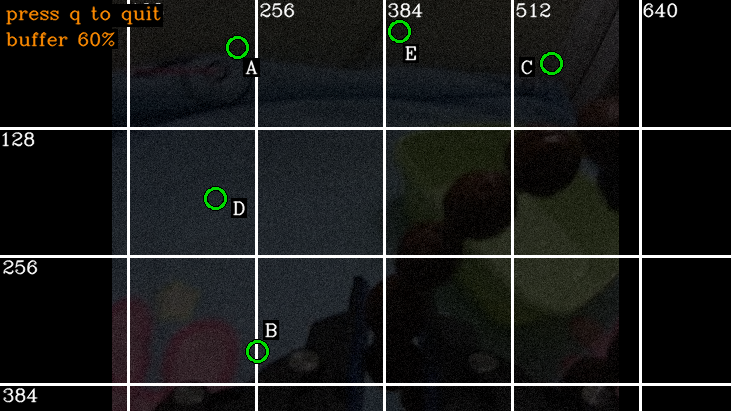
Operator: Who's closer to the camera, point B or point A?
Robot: point B
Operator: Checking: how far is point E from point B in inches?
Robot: 14.3
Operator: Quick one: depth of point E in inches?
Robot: 15.6
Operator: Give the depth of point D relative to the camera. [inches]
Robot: 10.1
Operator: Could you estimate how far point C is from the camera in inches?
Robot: 21.9
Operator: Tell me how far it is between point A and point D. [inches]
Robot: 6.5
